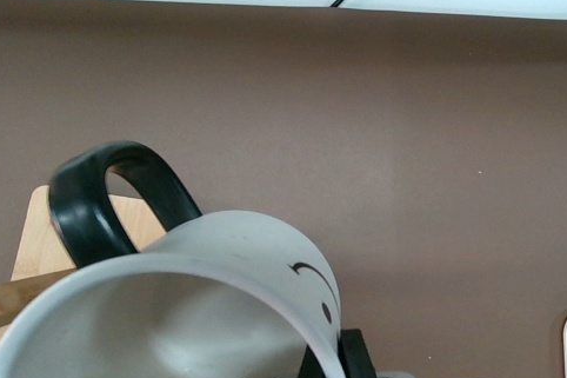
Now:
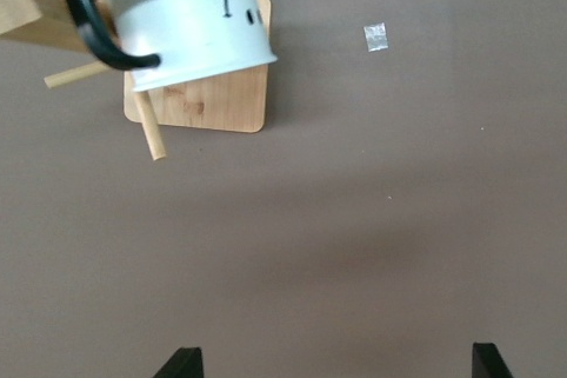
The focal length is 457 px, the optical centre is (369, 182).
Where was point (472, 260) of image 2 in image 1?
out of view
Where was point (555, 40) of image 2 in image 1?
[506, 262]
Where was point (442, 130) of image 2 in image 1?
[386, 358]
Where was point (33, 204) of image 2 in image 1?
out of view
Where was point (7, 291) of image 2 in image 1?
out of view
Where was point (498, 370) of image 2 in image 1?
on the gripper
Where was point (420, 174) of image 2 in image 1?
out of view
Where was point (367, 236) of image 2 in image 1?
out of view
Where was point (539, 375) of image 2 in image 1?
out of view
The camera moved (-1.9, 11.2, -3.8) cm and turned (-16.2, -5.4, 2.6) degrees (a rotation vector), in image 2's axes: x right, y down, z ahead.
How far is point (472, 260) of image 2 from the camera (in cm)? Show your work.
Same point in image 1: out of view, so can't triangulate
Estimated depth ≈ 61.1 cm
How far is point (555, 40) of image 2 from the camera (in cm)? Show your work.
Same point in image 1: (506, 262)
Lens distortion: small
Corrected for the turn = (506, 262) rotated by (16.2, 5.4, -2.6) degrees = (554, 125)
Parallax in y = 125 - 40 = 85 px
Pixels from centre = 125 - 182 = -57 px
Depth = (focal length * move down - pixels from centre * move ahead) / parallax = (457 * 11.2 - (-57) * (-3.8)) / 85 = (5118.4 - 216.6) / 85 = 4901.8 / 85 = 57.7 cm
